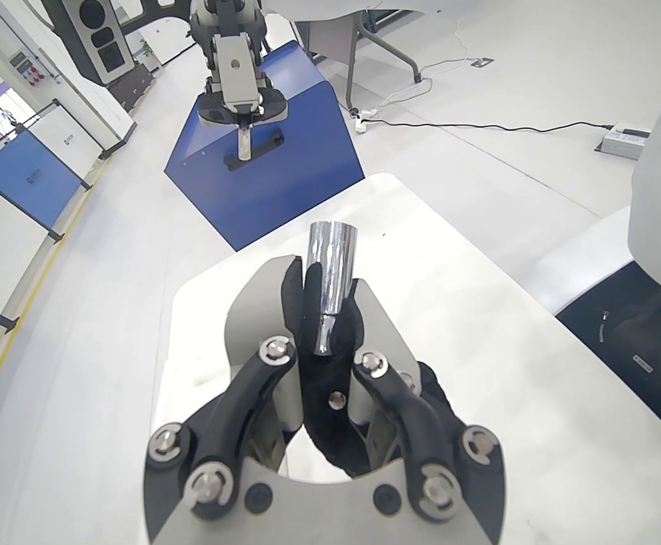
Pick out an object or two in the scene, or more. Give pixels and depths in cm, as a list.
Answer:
- chrome cylindrical lock (332, 265): 11.1 cm

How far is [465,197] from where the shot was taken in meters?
1.444

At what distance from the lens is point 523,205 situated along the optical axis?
4.208ft

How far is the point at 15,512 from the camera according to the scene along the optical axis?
48.28 inches

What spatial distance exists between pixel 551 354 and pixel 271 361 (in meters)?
0.379

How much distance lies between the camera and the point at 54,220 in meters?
3.710

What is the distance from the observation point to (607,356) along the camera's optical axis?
58.6 cm

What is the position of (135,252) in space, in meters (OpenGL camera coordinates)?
(-1.597, 0.167, -2.419)

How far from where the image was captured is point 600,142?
4.181 ft

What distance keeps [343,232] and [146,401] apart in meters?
1.641

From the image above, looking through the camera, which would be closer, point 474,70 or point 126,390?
point 126,390

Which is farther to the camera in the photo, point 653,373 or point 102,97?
point 102,97

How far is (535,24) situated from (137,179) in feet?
14.214

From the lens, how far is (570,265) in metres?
0.667

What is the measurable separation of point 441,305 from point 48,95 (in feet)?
22.185

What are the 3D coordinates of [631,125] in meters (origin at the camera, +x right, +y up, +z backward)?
(1.287, 0.634, -1.227)

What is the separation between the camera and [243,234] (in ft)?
2.649

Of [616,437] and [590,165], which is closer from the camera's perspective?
[616,437]
